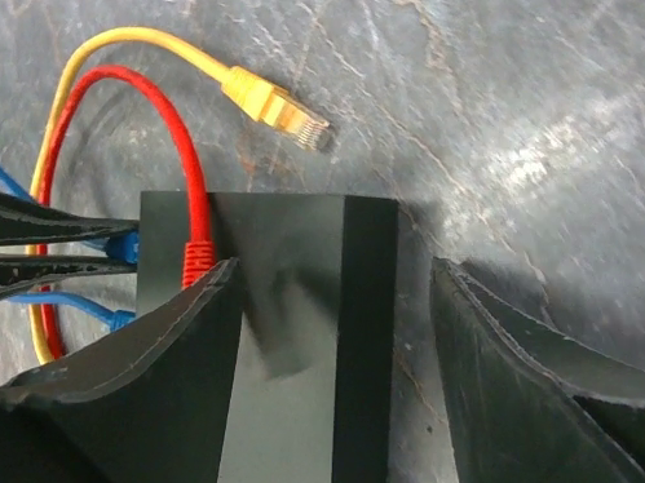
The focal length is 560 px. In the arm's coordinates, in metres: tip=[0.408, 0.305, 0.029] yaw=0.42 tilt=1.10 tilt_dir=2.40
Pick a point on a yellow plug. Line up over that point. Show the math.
Yellow plug: at (265, 101)
Where the gripper would land: (336, 270)
Offset right in the picture ≈ -0.037 m
Offset up in the picture ≈ 0.054 m
Picture right, in the arm's axes = (cos(yaw), sin(yaw)) = (cos(0.42), sin(0.42)) = (0.913, 0.408)
Picture up, in the arm's axes = (-sin(yaw), cos(yaw)) = (-0.408, 0.913)
Move = offset right × picture right + offset up × picture up = -0.037 × (0.913, 0.408) + 0.054 × (-0.408, 0.913) = (-0.056, 0.034) m
Goal = tip + move = (0.408, 0.305) + (-0.056, 0.034) = (0.352, 0.339) m
Distance to move = √((-0.056)² + 0.034²) = 0.066 m
Lined up before the move (within 0.02 m)? 0.066 ≥ 0.02, so no
